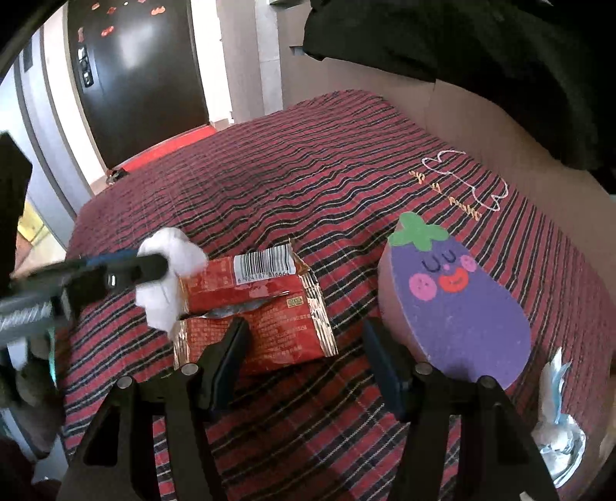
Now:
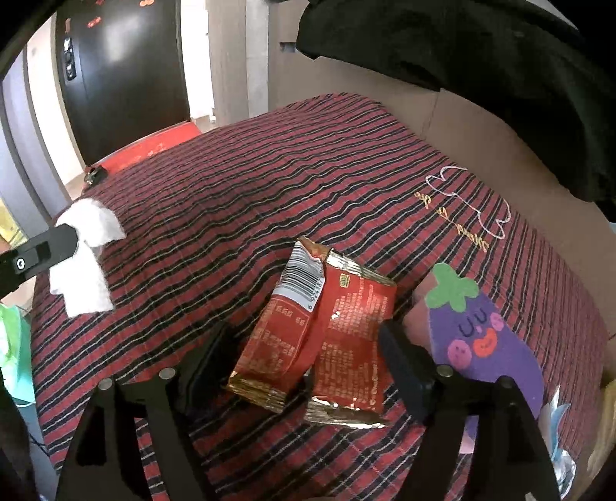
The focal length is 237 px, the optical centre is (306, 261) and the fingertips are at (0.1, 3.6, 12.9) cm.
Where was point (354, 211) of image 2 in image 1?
[350, 184]
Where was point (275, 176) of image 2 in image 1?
[283, 161]
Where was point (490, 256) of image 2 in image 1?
[482, 224]
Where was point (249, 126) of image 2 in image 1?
[262, 123]
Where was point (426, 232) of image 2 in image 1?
[417, 201]
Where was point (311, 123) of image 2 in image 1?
[318, 117]
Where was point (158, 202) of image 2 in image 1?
[182, 186]
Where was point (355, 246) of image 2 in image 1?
[349, 211]
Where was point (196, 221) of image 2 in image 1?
[215, 198]
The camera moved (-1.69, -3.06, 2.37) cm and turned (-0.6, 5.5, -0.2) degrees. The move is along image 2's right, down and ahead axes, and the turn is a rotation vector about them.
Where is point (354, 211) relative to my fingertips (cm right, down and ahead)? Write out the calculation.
Match in image 1: (350, 184)
Lens distortion: too large to triangulate
Depth by eye ≈ 17.7 cm
Right of the camera = (x − centre x) × depth / focal length = (354 − 306) × 17.7 / 237 = 3.6 cm
Down from the camera = (y − centre y) × depth / focal length = (211 − 261) × 17.7 / 237 = -3.7 cm
Offset = (right, down, depth) − fingertips = (3.6, -3.7, 17.7) − (0.1, 3.6, 12.9) = (3.5, -7.3, 4.8) cm
Is that point where the fingertips would close? no
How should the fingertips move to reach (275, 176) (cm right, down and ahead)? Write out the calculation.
Match in image 1: (283, 161)
Lens distortion: too large to triangulate
Depth by eye ≈ 20.5 cm
Right of the camera ≈ -2.9 cm
Down from the camera ≈ -7.7 cm
Offset = (right, down, depth) − fingertips = (-2.9, -7.7, 20.5) − (0.1, 3.6, 12.9) = (-3.0, -11.3, 7.6) cm
Is that point where the fingertips would close? no
